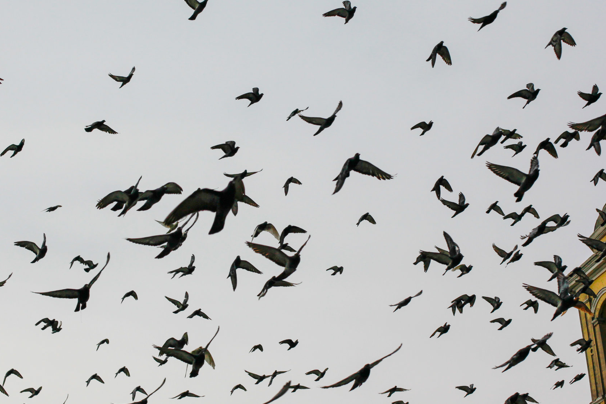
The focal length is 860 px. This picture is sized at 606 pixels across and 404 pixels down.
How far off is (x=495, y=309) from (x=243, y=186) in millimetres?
9602

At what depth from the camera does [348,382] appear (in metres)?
12.3

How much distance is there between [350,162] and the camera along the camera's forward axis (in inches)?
530

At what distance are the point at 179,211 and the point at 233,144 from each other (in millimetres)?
7117

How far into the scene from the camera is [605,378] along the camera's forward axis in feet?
99.8

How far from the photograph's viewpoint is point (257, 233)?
1388 cm

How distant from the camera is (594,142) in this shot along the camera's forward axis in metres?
15.0

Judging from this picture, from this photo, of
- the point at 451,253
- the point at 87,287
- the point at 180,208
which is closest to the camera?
the point at 180,208

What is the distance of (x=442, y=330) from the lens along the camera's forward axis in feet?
58.6

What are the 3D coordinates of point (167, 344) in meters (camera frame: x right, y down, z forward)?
(-2.47, 2.60, 15.75)

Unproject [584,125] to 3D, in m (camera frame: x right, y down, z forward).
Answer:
(4.90, -1.33, 15.01)

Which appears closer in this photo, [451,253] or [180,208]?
[180,208]

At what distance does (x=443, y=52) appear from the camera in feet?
52.5

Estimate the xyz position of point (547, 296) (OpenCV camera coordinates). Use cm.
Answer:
(475, 183, 1680)

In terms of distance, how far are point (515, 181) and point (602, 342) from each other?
18.5 meters

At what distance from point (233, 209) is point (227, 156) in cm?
544

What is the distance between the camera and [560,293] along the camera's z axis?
1544cm

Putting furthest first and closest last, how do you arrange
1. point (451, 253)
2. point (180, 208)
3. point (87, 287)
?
point (451, 253) > point (87, 287) > point (180, 208)

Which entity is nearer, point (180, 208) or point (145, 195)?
point (180, 208)

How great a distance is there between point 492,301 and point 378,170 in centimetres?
609

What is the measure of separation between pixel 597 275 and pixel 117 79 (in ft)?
73.6

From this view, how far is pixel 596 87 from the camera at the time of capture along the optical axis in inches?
605
